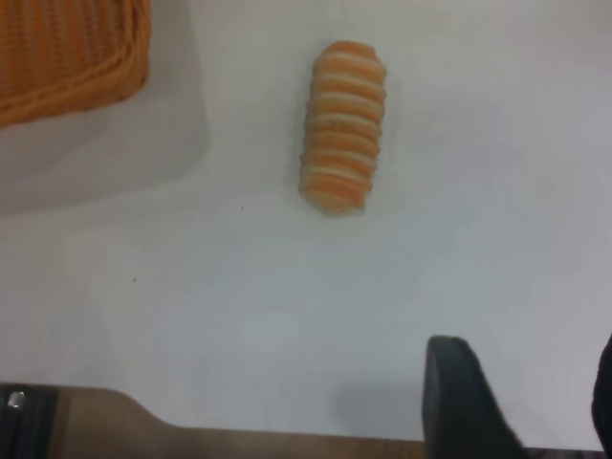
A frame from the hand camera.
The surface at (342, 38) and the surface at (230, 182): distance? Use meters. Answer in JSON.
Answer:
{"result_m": 0.165}
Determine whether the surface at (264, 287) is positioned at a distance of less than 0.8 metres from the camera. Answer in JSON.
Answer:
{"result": true}
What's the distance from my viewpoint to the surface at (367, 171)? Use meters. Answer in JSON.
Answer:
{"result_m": 0.456}
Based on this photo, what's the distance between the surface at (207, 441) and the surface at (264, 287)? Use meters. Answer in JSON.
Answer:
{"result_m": 0.123}
